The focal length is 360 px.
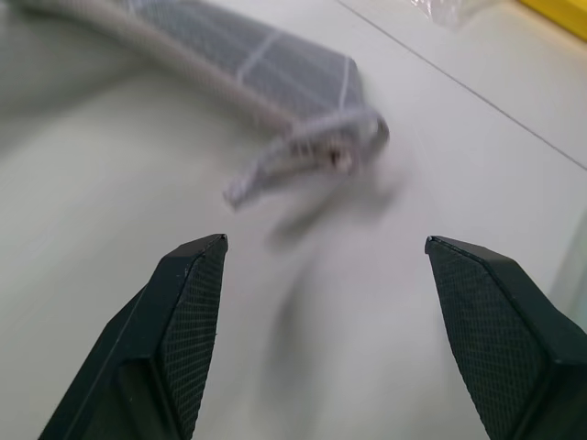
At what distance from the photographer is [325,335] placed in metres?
0.13

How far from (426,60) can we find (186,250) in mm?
239

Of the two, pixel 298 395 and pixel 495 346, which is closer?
pixel 495 346

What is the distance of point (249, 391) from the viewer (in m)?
0.11

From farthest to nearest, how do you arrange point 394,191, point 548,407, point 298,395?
1. point 394,191
2. point 298,395
3. point 548,407

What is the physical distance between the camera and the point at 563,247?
0.17 meters

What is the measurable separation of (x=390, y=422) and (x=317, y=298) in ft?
0.15

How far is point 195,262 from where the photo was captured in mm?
75

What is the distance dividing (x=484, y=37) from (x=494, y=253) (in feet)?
0.91

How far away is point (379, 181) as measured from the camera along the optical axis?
171 millimetres

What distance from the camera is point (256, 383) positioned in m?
0.12

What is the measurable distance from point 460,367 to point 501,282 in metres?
0.02

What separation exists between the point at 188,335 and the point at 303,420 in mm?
65

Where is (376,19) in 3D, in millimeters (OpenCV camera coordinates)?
(66, -151, 271)

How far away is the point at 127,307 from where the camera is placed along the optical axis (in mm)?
64

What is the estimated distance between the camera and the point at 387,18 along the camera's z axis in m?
0.28

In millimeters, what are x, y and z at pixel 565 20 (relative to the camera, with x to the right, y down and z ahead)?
(231, -167, 301)

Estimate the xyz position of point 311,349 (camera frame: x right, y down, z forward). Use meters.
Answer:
(0.008, 0.045, 0.126)

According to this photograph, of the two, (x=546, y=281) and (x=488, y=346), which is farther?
(x=546, y=281)

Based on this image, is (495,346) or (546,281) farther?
(546,281)

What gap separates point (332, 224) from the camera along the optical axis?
0.15 m

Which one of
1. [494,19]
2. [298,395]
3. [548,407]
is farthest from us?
[494,19]

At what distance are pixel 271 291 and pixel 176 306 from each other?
0.07 metres
